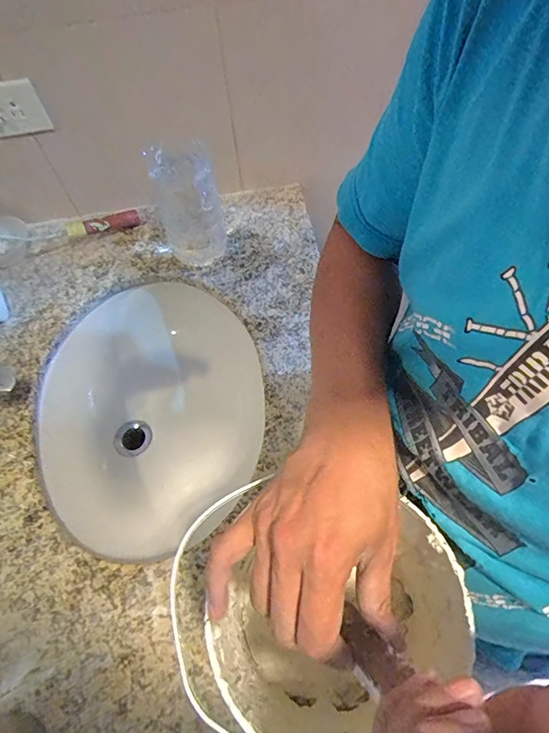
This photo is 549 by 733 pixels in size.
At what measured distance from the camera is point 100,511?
62.8 centimetres

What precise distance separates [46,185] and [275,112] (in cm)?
43.6

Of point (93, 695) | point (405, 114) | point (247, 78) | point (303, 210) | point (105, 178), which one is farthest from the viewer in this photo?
point (105, 178)

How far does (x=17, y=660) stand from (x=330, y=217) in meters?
0.800

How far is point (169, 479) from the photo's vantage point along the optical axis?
657mm

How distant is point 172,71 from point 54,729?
995mm

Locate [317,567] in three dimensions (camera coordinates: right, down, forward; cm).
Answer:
(2.2, 10.3, 22.0)

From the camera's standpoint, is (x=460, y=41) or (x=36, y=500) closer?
(x=460, y=41)

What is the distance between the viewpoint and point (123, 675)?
438mm

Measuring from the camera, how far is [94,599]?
0.472 metres

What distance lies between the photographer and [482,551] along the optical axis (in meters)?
0.284

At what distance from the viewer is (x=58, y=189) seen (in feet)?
2.668

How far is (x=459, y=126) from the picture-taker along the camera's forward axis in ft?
0.776

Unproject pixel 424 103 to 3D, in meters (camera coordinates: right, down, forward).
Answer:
(0.092, -0.161, 0.262)

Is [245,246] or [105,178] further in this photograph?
[105,178]

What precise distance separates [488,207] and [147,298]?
0.601m

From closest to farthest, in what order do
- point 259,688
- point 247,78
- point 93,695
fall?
point 259,688, point 93,695, point 247,78

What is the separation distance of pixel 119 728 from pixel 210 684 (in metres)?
0.095

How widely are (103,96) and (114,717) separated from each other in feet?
2.611

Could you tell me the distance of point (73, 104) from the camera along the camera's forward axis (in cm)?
61.7

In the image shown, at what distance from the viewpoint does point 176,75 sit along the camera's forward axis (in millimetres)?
834

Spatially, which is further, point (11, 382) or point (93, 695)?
point (11, 382)

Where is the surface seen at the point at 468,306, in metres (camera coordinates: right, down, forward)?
(0.109, -0.034, 0.239)
